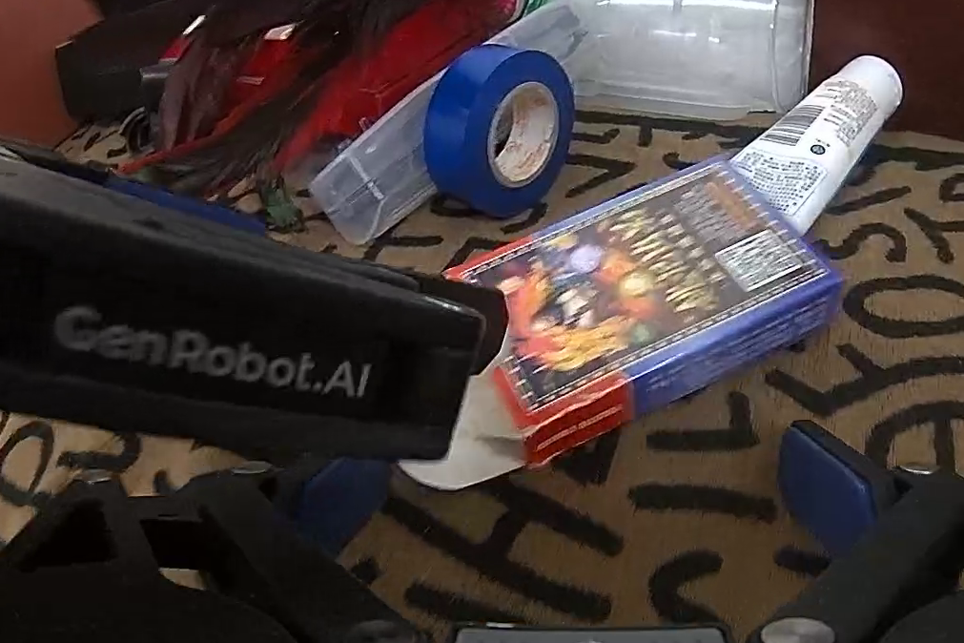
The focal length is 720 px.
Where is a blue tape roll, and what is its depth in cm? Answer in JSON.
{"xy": [499, 125], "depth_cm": 23.0}
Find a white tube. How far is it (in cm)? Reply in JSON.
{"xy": [806, 155], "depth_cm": 22.7}
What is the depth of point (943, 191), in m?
0.229
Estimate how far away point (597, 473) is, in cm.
15.9
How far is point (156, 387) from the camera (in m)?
0.061
